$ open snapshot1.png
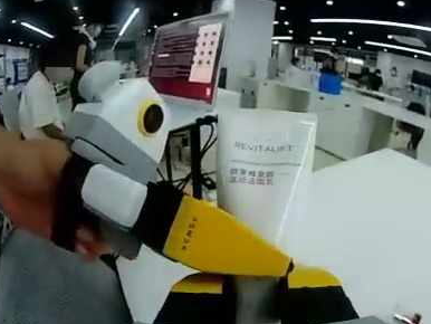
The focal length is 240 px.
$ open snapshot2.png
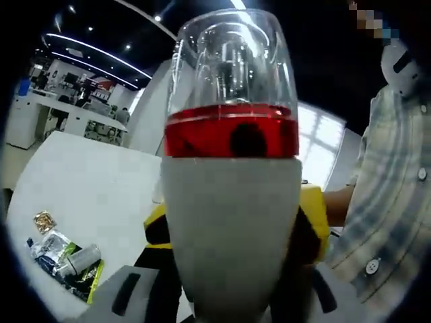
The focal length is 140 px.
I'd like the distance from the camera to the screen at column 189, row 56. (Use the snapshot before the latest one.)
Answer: 56.8 cm
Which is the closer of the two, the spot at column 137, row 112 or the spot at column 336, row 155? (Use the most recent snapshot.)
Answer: The spot at column 336, row 155
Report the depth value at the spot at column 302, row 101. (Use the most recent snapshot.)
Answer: 243.5 cm
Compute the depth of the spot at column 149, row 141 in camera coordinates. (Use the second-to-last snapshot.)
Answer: 17.1 cm
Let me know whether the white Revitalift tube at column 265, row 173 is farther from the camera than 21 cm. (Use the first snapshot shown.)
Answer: No
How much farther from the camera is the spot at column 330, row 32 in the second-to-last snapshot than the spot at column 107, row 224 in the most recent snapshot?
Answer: 438.1 cm
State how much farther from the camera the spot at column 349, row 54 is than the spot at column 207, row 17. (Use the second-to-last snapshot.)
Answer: 409.2 cm
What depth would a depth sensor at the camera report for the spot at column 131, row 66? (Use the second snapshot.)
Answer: 304.4 cm
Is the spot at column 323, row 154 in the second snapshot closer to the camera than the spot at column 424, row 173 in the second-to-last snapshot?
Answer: No
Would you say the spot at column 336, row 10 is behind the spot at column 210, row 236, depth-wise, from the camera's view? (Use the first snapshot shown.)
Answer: Yes
